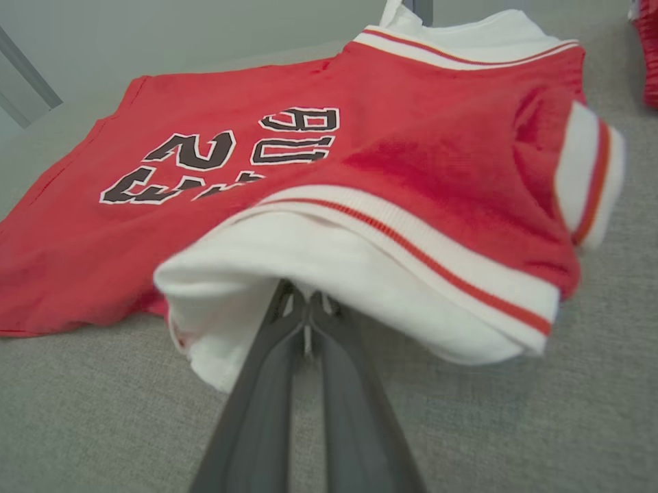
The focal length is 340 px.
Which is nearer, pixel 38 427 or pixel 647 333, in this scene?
pixel 647 333

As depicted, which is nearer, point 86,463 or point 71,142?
point 86,463

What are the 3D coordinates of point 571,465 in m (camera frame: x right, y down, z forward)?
(0.072, 0.066, 0.104)

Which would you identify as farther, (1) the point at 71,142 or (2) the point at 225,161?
(1) the point at 71,142

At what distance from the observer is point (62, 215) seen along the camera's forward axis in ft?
0.786

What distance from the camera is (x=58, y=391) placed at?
0.164 meters

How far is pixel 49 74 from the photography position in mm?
820

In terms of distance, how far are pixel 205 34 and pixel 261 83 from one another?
509 millimetres

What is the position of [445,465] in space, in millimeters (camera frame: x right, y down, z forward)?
(37, 71, 111)

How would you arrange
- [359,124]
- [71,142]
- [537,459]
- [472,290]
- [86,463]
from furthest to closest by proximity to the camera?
[71,142]
[359,124]
[86,463]
[537,459]
[472,290]

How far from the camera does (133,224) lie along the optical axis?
16.8 cm

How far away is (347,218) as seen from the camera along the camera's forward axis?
0.090 metres

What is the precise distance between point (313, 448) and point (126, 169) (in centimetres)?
23.7

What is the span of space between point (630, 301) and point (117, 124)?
406 mm

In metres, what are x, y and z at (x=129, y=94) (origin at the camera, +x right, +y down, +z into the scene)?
(-0.224, -0.172, 0.357)

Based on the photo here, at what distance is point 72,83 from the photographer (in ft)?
2.724

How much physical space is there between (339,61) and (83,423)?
0.935ft

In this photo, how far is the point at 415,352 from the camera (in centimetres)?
13.1

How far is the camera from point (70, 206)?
24.3 centimetres

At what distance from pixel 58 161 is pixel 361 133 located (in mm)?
313

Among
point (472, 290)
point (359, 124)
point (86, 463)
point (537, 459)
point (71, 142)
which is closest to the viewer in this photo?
point (472, 290)

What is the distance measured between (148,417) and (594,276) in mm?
192

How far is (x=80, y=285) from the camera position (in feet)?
0.578
